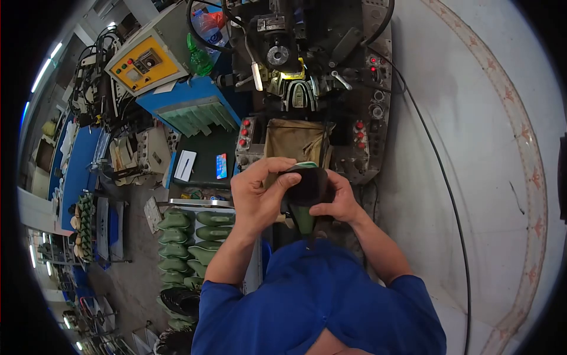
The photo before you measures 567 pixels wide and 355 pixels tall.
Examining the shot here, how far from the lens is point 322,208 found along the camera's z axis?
34.1cm

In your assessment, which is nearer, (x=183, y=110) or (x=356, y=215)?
(x=356, y=215)

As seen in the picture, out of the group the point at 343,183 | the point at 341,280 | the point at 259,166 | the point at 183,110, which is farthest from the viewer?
the point at 183,110

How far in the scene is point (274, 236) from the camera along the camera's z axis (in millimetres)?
1439

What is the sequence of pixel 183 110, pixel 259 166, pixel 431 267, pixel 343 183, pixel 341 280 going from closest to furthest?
1. pixel 259 166
2. pixel 341 280
3. pixel 343 183
4. pixel 431 267
5. pixel 183 110

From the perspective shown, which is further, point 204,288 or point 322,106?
point 322,106

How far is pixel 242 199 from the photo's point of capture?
260 mm

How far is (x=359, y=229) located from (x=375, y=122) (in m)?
0.859

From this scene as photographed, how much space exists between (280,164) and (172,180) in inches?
46.24

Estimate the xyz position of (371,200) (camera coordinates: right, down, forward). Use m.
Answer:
(0.690, 0.198, 1.572)

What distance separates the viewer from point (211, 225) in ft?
2.848

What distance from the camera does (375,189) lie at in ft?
5.300

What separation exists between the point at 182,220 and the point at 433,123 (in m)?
1.388

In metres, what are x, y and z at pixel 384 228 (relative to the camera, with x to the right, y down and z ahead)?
(0.712, 0.395, 1.316)

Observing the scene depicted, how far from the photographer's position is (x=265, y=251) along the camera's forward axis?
1172mm

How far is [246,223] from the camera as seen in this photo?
0.271m

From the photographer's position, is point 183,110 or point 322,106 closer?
point 322,106

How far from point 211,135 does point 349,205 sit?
3.514ft

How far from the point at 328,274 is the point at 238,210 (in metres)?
0.223

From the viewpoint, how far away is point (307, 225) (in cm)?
36.6

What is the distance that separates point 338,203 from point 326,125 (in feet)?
1.507

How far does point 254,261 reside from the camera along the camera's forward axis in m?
1.075

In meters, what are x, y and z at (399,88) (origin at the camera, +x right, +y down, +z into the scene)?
(0.716, -0.625, 0.996)
